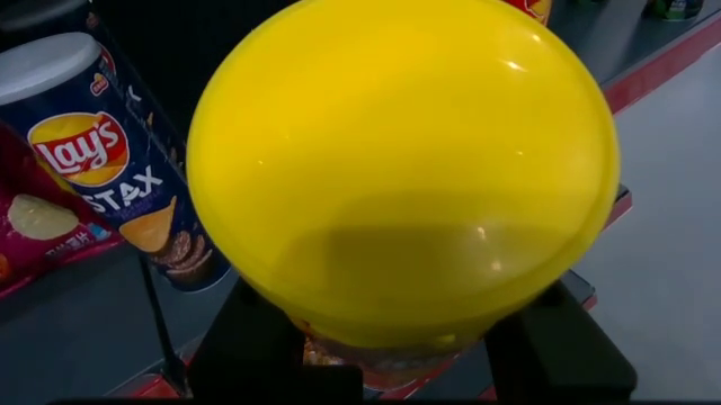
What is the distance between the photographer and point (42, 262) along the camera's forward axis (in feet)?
1.17

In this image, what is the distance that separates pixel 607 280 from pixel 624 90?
1.02 meters

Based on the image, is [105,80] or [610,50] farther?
[610,50]

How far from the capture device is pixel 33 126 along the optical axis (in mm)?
191

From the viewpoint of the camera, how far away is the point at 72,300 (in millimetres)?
347

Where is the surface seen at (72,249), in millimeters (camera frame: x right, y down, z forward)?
(-295, 40, 365)

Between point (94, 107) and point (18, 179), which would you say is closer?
point (94, 107)

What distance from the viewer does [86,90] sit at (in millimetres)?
198

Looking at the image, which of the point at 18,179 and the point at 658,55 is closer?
the point at 18,179

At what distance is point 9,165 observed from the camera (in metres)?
0.34

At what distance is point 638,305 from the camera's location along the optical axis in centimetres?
118.0

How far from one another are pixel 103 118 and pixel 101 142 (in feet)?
0.04

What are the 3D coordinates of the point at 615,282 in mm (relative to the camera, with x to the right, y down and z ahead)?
(848, 247, 1226)

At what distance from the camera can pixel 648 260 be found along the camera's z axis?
4.051 feet

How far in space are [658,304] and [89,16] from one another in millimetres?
1541

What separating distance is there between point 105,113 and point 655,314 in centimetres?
149.0

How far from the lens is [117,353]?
30.3cm
